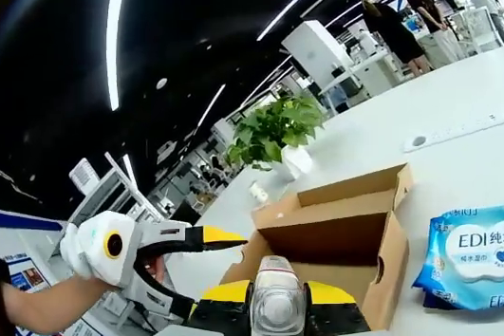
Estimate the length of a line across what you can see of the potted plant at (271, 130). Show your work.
Physical size: about 24.2 cm
Endpoints: (239, 122), (308, 139)
Size in pixels = sqrt((308 - 239)^2 + (139 - 122)^2) = 71 px
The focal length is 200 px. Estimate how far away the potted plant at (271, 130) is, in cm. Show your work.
Distance from the camera = focal length * physical size / size in pixels = 200 * 24.2 / 71 = 68.2 cm
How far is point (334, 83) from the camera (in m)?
3.211
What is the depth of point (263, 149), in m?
0.684
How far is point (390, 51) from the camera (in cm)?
196.9
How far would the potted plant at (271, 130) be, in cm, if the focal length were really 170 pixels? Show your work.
Distance from the camera = focal length * physical size / size in pixels = 170 * 24.2 / 71 = 57.9 cm
